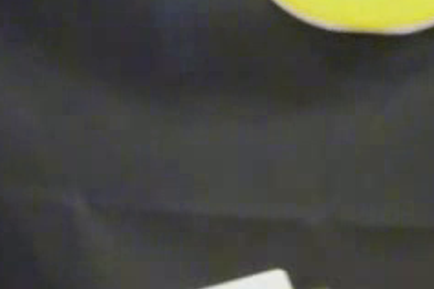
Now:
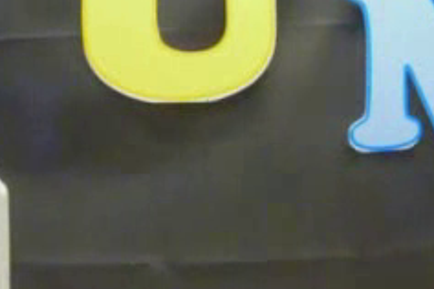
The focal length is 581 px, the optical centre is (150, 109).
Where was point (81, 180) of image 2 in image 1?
[236, 116]
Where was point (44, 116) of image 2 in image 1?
[195, 36]
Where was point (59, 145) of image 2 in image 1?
[212, 73]
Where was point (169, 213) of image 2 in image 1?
[340, 164]
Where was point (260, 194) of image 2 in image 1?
out of view
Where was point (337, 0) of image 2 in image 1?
out of view
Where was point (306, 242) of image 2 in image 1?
out of view
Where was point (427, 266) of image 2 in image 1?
out of view
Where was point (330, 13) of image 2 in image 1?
out of view
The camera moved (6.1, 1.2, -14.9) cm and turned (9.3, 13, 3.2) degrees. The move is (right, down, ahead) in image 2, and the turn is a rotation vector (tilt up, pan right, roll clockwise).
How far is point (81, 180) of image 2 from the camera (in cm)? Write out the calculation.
Match in image 1: (236, 116)
Lens distortion: too large to triangulate
Depth ≈ 93.2 cm
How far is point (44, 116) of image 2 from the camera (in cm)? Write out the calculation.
Match in image 1: (195, 36)
Lens distortion: too large to triangulate
Depth ≈ 93.2 cm
